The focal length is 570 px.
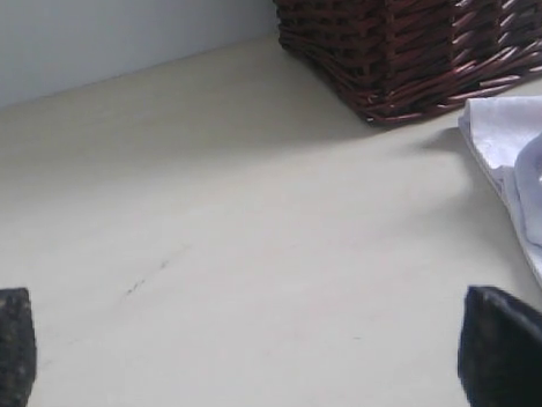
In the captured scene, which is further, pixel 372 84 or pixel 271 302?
pixel 372 84

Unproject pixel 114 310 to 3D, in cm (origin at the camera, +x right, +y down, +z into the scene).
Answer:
(-9.9, 6.7, 36.0)

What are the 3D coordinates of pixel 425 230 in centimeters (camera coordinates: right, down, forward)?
(9.9, 1.7, 37.1)

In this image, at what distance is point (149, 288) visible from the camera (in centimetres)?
37.0

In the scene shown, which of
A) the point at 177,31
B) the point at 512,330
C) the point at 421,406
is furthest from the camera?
the point at 177,31

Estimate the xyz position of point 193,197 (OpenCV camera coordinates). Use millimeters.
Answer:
(-60, -5, 441)

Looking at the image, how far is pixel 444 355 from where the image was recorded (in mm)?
298

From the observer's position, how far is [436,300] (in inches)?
12.83

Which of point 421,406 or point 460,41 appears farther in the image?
point 460,41

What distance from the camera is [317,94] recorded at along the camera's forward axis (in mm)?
537

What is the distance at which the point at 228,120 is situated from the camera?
0.527 m

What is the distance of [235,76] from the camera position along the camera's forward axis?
0.599 meters

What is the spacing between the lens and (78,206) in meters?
0.457

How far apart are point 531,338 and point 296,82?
48.8 cm

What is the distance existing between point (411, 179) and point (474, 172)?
43 mm

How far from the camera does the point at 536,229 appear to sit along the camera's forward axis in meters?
0.344

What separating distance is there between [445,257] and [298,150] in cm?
16.1

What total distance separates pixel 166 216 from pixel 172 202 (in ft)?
0.056

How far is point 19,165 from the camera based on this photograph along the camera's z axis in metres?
0.526

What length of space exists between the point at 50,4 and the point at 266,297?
0.425 metres

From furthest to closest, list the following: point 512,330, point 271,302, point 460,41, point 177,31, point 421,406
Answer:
1. point 177,31
2. point 460,41
3. point 271,302
4. point 421,406
5. point 512,330

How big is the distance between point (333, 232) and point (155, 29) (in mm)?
373

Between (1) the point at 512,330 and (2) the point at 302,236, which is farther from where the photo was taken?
(2) the point at 302,236
